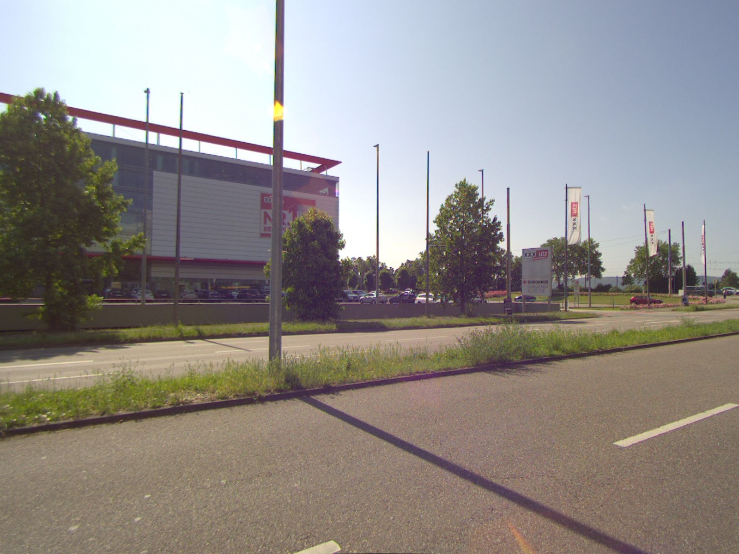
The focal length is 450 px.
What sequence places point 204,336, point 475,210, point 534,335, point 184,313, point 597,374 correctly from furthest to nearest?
point 475,210, point 184,313, point 204,336, point 534,335, point 597,374

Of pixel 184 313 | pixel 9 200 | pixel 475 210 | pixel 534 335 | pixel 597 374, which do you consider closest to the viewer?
pixel 597 374

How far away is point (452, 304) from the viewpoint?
42221 millimetres

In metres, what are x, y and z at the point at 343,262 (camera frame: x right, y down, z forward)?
(-1.58, -0.90, 29.07)

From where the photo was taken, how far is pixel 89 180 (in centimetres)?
2104

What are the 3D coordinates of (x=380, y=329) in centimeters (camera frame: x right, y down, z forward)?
(52, 226, 2043)

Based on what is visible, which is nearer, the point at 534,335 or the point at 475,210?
the point at 534,335

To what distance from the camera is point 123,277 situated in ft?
214

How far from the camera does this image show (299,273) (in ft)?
88.3

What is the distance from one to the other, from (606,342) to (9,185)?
75.3ft

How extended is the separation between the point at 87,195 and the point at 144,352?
1066 cm

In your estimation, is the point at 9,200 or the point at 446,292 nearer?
the point at 9,200

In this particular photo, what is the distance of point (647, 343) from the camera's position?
36.9 ft

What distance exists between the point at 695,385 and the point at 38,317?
2936cm

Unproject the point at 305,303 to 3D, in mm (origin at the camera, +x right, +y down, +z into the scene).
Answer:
(-3848, 1545, 27586)

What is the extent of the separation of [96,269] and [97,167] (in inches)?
181

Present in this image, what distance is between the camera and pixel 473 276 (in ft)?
110

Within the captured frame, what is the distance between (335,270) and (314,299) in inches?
92.0

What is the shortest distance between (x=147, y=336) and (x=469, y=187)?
980 inches

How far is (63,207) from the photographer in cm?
1996

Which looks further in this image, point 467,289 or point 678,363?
point 467,289

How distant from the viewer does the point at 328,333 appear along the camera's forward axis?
1864 centimetres

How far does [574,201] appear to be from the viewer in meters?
41.1
